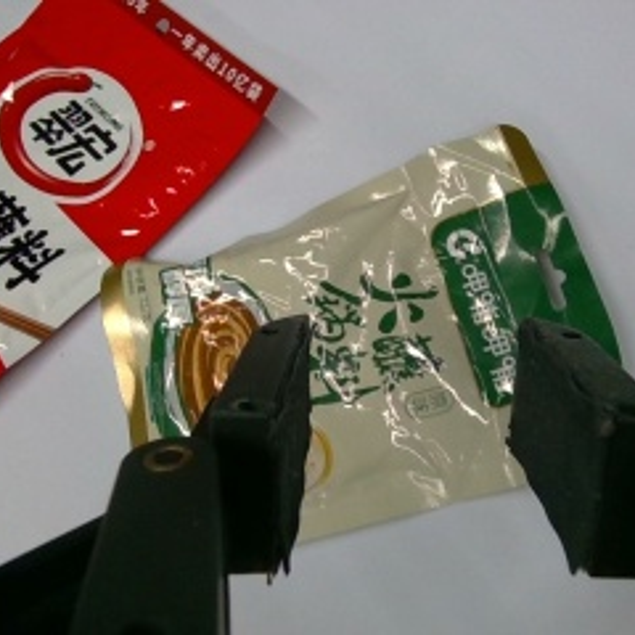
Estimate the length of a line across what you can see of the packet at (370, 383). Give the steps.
Actual span ≈ 12.1 cm
Edge pixels: (307, 213), (418, 511)
Apparent span = √((418 − 307)² + (511 − 213)²) = 318 px
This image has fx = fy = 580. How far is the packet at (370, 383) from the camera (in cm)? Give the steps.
Distance = focal length × actual span ÷ apparent span = 580 × 12.1 ÷ 318 = 22.1 cm
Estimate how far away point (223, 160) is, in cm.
24.7
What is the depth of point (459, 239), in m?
0.22
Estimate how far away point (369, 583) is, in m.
0.19
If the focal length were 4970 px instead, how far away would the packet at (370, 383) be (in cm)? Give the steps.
Distance = focal length × actual span ÷ apparent span = 4970 × 12.1 ÷ 318 = 189.1 cm
